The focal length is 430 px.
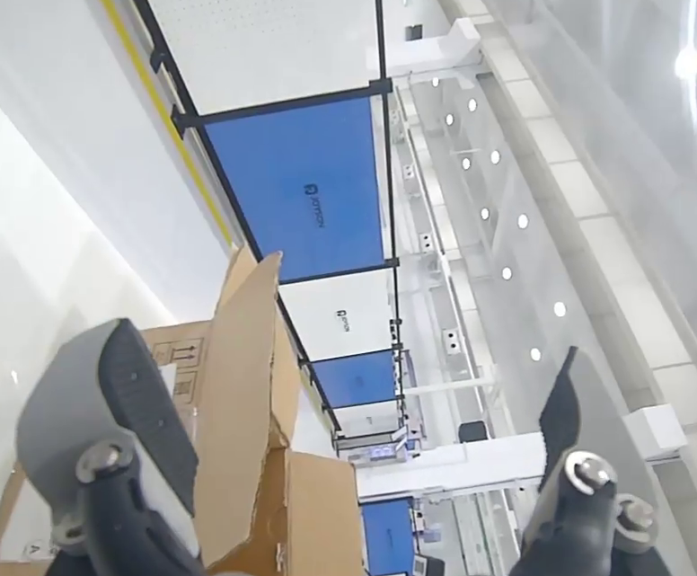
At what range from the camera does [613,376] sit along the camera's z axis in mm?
6977

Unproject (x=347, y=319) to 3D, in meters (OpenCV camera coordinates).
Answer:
(-0.007, 0.312, 4.226)

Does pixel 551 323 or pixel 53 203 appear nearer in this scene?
pixel 53 203

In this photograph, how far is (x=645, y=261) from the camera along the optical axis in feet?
22.72

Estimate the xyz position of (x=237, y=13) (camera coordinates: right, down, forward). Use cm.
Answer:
(-52.8, -129.9, 212.1)

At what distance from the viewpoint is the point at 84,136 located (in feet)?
5.14

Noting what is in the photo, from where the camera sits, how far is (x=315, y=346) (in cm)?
457.8

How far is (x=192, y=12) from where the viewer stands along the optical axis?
2.09 metres

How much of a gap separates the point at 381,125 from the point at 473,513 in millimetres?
7883

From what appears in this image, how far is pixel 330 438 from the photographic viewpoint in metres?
6.43

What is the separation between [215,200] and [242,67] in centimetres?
87.0

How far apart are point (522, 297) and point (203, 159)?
7618 millimetres

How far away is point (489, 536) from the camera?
25.328 ft

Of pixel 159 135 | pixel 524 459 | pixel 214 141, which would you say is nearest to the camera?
pixel 159 135

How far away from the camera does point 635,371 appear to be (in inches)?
261.13

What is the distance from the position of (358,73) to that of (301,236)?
50.20 inches

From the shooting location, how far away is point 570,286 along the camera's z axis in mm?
7795

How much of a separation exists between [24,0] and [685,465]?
834.2 centimetres

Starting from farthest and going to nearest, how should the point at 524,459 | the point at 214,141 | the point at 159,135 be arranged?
the point at 524,459
the point at 214,141
the point at 159,135

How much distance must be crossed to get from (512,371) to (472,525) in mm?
3111

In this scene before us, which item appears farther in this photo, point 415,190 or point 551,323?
point 415,190

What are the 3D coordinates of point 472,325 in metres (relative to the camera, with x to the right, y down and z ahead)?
(2.518, 0.772, 8.683)

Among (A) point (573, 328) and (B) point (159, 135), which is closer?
(B) point (159, 135)
